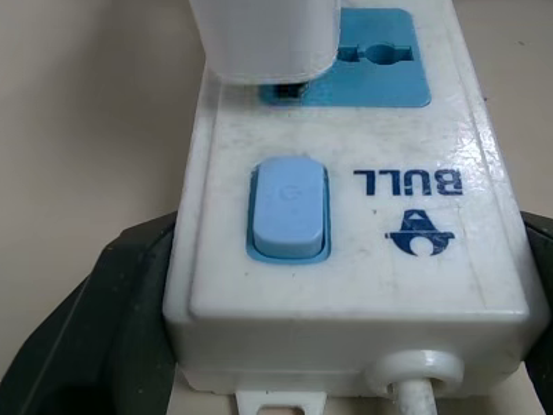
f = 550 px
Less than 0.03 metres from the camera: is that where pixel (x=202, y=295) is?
No.
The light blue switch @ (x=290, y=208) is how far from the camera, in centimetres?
8.4 centimetres.
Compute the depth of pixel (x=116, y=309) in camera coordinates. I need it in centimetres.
6.9 centimetres.
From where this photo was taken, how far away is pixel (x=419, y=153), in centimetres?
9.5 centimetres.
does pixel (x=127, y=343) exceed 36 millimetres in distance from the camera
Yes.
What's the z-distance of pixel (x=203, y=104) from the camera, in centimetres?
10.5 centimetres.
